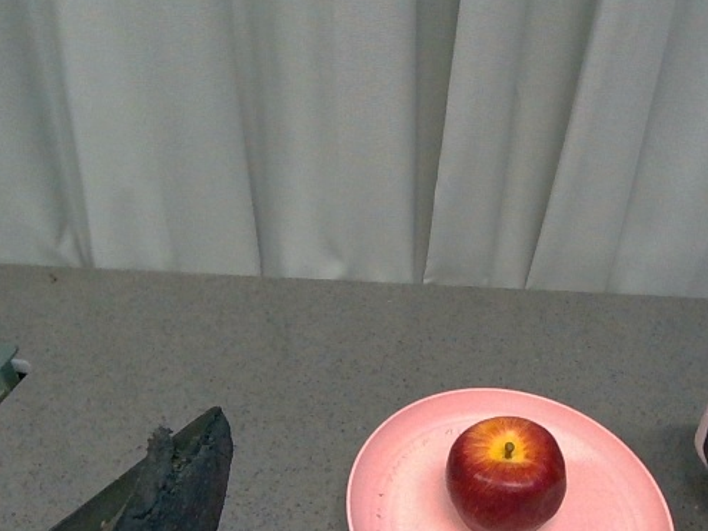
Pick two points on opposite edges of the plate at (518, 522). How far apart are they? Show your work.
Actual size ≈ 22.1 cm
Opposite edges: (348, 522), (672, 522)
Size in the image = 672 - 348 = 324 px
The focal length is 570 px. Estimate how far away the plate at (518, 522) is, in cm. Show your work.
Depth = focal length × actual size / size in the image = 570 × 22.1 / 324 = 38.9 cm
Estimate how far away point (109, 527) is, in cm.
6.9
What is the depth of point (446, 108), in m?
0.579
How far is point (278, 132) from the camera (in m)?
0.618
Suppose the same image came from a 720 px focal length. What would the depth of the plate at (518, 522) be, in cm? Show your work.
Depth = focal length × actual size / size in the image = 720 × 22.1 / 324 = 49.1 cm
